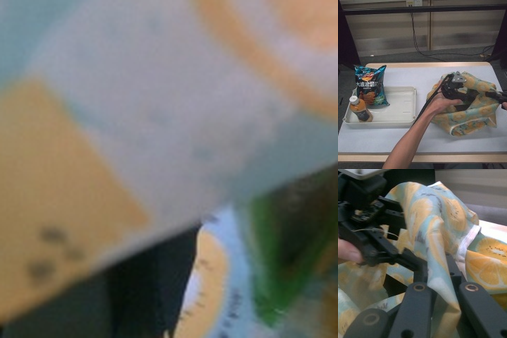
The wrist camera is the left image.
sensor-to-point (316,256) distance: 0.210 metres
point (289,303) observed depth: 0.200 metres
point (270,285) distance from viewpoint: 0.205 metres
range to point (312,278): 0.205 metres
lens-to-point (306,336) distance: 0.192 metres
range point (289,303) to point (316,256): 0.027 metres
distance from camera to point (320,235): 0.214 metres
